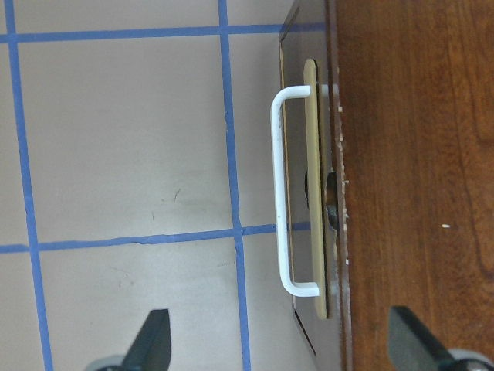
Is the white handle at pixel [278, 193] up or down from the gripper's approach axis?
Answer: up
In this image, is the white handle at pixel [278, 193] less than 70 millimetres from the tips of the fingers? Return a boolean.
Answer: false
